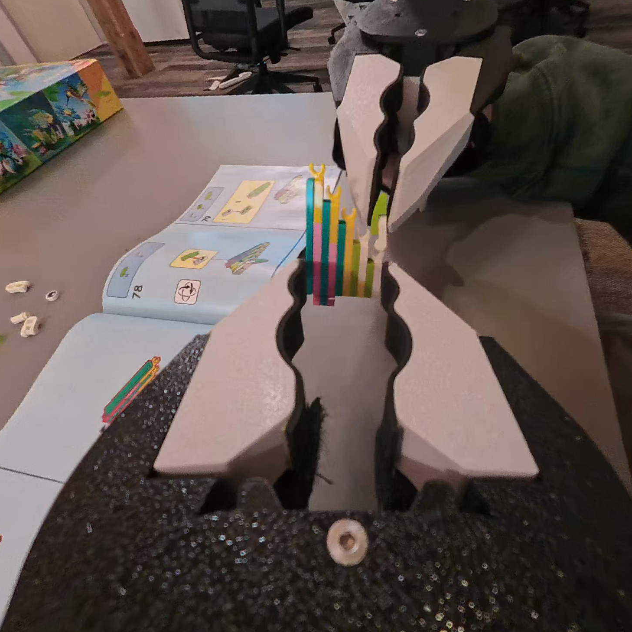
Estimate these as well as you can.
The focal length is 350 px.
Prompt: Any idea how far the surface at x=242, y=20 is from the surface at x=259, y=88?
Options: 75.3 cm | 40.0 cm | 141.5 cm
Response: 40.0 cm

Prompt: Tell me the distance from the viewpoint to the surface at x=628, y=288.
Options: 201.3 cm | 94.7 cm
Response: 94.7 cm

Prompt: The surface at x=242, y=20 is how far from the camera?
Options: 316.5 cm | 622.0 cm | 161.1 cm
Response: 161.1 cm

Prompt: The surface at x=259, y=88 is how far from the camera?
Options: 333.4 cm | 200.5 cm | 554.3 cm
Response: 200.5 cm

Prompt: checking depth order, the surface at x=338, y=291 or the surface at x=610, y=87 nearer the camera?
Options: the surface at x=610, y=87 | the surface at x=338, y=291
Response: the surface at x=338, y=291

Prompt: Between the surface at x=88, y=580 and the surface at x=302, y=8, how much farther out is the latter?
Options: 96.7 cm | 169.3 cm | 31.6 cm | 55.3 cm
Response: 169.3 cm

